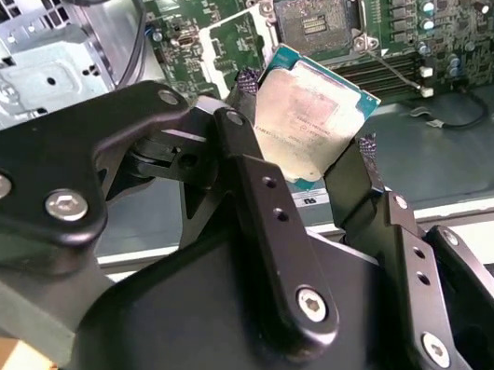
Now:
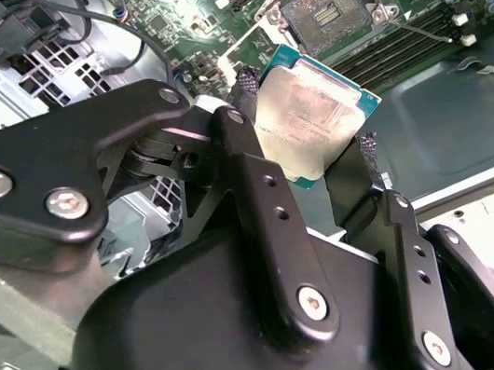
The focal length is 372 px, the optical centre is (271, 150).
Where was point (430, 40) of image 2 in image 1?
[397, 80]
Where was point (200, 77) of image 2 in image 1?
[172, 41]
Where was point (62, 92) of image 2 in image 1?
[14, 3]
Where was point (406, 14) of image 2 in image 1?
[383, 50]
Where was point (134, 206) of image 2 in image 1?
hidden
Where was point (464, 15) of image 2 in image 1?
[431, 69]
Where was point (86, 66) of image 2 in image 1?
out of view
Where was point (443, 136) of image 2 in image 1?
[385, 170]
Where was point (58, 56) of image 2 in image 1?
out of view
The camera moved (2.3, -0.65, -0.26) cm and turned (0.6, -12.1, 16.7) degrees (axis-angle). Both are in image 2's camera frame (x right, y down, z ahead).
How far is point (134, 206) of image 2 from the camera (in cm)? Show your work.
Match in image 1: hidden, so can't triangulate
Estimated depth ≈ 32.6 cm
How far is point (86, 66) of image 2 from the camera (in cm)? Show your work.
Match in image 1: out of view, so can't triangulate
Estimated depth ≈ 33.7 cm
